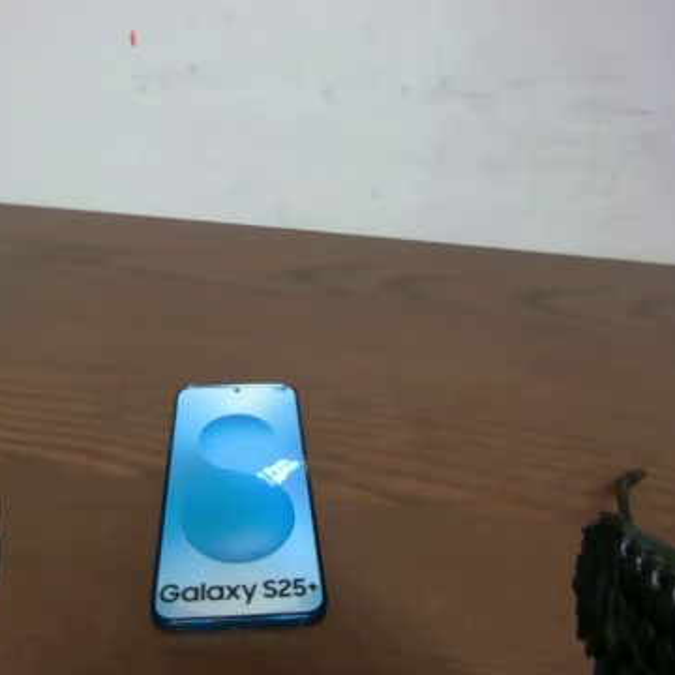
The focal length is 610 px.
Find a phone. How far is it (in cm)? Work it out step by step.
Pixel: (237, 544)
Edge pixels: (162, 507), (314, 507)
Apparent size = 314 - 162 = 152 px
True size ≈ 7.5 cm
Distance from the camera = focal length * true size / apparent size = 610 * 7.5 / 152 = 30.1 cm
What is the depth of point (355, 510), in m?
0.32
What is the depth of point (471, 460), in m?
0.35
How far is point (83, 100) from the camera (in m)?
0.56
